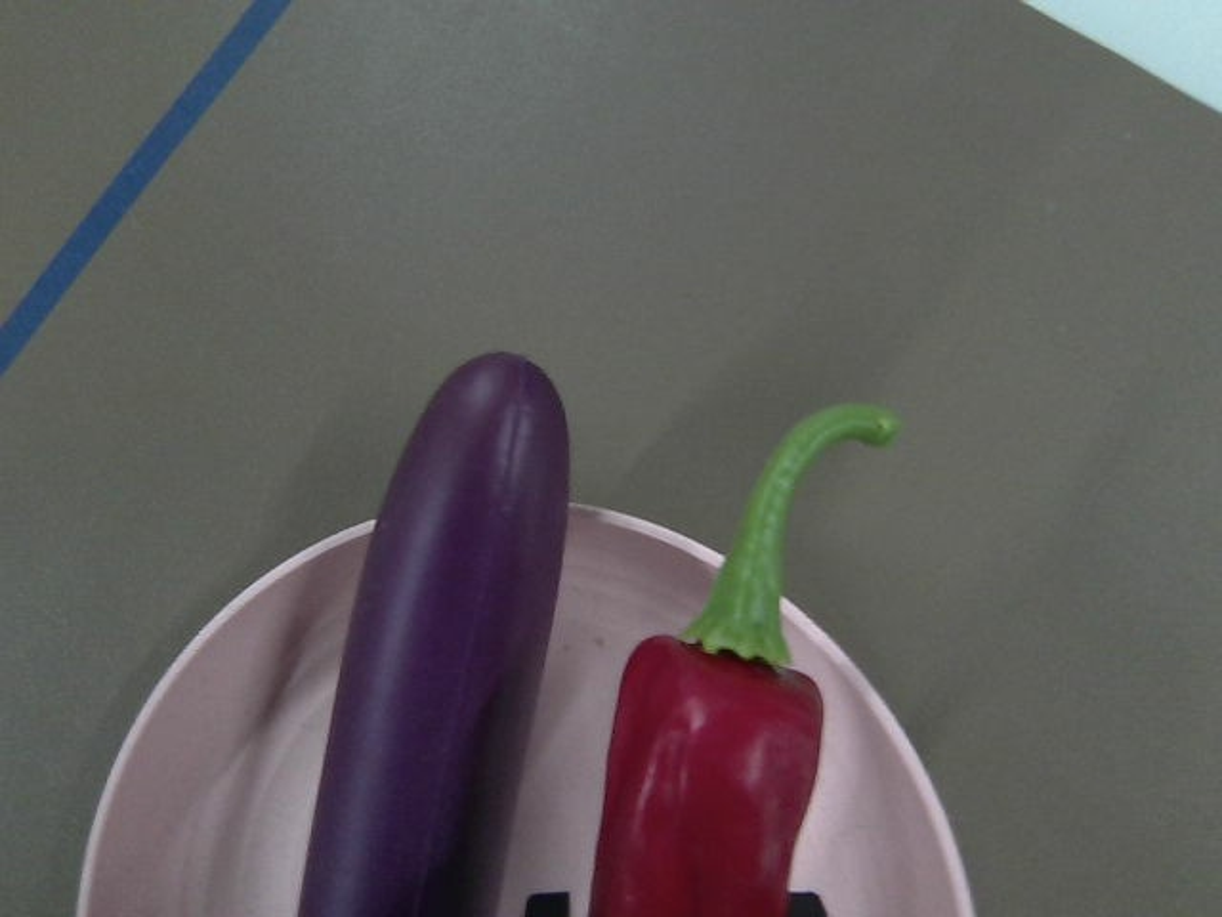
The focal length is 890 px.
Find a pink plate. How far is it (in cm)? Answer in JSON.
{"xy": [201, 826], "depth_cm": 22.1}
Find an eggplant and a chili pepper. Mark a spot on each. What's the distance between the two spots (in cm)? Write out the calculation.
Eggplant: pixel (461, 574), depth ≈ 16.7 cm
Chili pepper: pixel (718, 726), depth ≈ 11.9 cm
Difference across the image ≈ 4.5 cm
Depth difference = 16.7 - 11.9 = 4.8 cm
Distance = sqrt(difference across the image^2 + depth difference^2) = sqrt(4.5^2 + 4.8^2) = 6.6 cm
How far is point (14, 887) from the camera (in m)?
0.24
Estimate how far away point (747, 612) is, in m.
0.13
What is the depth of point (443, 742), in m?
0.17
